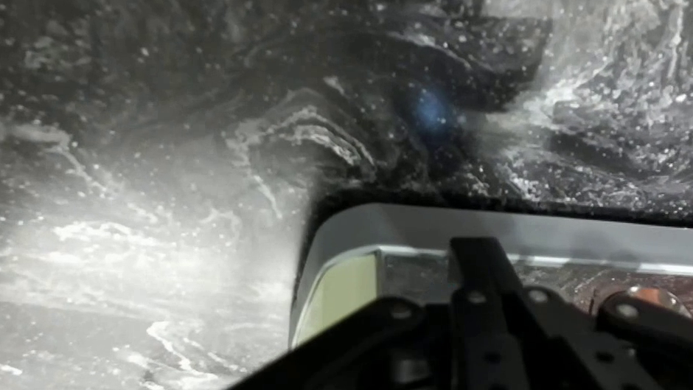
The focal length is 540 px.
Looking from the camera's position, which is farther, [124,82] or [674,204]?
[674,204]

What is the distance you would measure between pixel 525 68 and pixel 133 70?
11.2cm

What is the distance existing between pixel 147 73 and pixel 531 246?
0.142 m

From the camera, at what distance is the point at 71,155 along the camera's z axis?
0.619ft

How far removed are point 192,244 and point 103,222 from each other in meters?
0.035

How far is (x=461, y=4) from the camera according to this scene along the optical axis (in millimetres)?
140

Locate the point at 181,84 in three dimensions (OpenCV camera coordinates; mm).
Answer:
(-48, -32, 163)

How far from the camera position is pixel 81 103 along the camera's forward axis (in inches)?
6.66

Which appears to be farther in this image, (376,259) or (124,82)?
(376,259)

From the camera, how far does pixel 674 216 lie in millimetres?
213

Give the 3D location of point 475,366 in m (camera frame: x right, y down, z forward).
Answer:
(0.022, 0.030, 0.092)

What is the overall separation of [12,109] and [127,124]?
0.033 m

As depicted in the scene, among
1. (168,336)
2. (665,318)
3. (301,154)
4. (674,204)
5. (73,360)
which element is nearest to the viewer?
(665,318)

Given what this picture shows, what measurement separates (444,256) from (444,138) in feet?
0.142

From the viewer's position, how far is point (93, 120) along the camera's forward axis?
0.175 metres

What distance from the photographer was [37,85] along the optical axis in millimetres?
164

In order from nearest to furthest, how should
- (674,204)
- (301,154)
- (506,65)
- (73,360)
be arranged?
(506,65) → (301,154) → (674,204) → (73,360)

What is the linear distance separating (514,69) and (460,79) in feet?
0.052

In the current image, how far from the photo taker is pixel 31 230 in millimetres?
225

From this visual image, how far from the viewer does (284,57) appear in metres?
0.154

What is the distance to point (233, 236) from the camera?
227mm

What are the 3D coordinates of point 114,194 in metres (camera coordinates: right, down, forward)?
(-0.086, 0.000, 0.206)

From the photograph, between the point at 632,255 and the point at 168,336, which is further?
the point at 168,336
